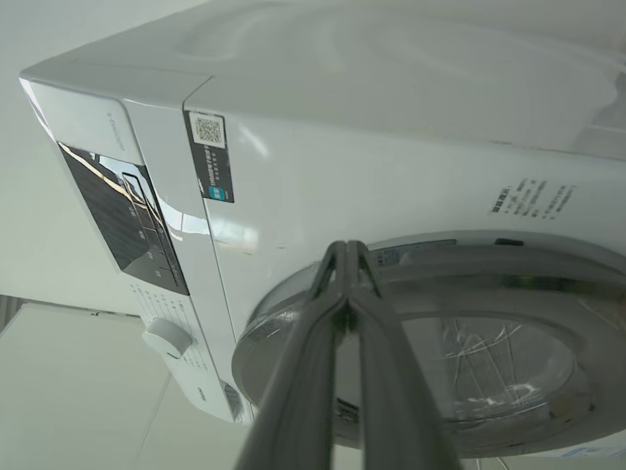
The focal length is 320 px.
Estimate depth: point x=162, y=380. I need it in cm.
134.7 cm.

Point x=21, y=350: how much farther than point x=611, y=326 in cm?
121.6 cm.

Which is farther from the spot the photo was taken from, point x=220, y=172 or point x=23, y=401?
Point x=23, y=401.

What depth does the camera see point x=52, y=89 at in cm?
23.1 cm.

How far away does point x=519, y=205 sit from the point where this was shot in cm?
22.3 cm.

